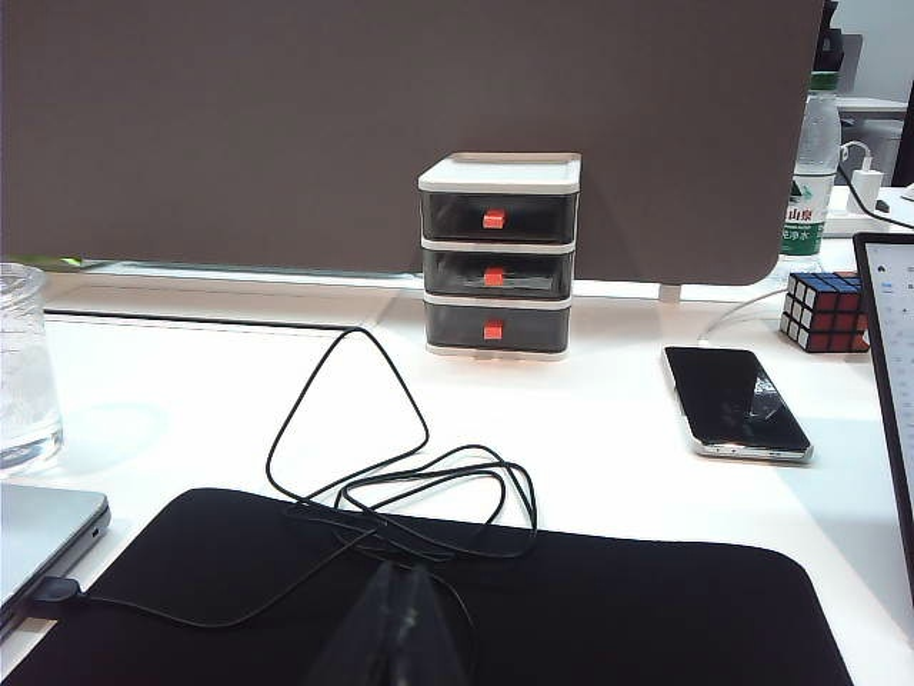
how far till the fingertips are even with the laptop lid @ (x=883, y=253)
~288 mm
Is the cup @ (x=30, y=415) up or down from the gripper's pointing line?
down
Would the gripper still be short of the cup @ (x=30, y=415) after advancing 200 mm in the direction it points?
yes
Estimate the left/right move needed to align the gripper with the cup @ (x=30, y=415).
282 mm to the left
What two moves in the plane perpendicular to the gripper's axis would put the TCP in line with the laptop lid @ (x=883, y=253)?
243 mm to the right, then 71 mm down
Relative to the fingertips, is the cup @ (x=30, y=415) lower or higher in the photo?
higher
